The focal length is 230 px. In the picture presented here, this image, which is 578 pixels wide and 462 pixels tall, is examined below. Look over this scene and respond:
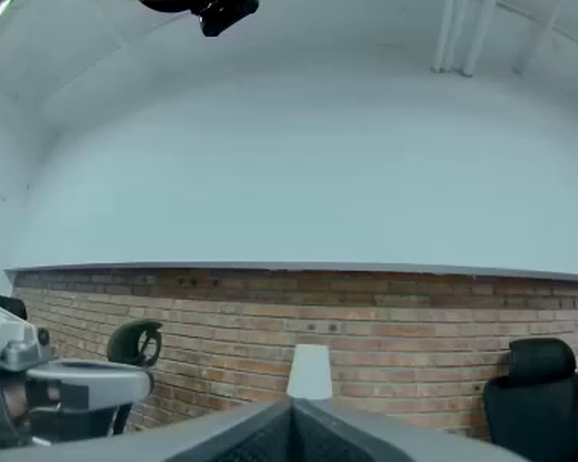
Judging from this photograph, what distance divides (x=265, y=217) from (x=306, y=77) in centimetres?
100.5

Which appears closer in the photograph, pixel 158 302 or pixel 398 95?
pixel 158 302

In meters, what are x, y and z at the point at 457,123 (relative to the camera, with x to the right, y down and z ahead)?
(0.865, -0.607, 1.043)

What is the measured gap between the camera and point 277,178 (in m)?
1.028

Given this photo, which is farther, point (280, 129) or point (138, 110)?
point (138, 110)

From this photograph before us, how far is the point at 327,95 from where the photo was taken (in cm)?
124.2

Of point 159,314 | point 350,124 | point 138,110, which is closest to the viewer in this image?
point 159,314

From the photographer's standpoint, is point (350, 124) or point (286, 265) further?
point (350, 124)

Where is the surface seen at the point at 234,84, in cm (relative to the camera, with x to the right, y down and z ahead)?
(-34.7, -96.9, 143.9)

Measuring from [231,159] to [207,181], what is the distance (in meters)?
0.158

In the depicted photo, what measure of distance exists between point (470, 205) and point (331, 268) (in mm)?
645

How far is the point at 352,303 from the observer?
862mm

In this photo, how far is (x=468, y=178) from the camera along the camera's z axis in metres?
0.886

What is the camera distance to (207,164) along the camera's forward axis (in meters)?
1.153

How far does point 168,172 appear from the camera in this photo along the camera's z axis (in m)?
1.193

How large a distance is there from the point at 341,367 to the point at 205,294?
678 millimetres

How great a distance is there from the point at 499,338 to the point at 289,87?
1655mm

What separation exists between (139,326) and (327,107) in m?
1.296

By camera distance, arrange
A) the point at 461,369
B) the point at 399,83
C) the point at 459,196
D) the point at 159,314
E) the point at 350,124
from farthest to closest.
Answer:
1. the point at 399,83
2. the point at 350,124
3. the point at 159,314
4. the point at 459,196
5. the point at 461,369

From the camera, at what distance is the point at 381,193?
911 millimetres

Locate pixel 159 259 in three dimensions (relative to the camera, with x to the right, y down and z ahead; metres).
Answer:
(-0.585, 0.108, 0.961)

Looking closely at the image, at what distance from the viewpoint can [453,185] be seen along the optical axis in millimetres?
878

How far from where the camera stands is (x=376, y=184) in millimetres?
934
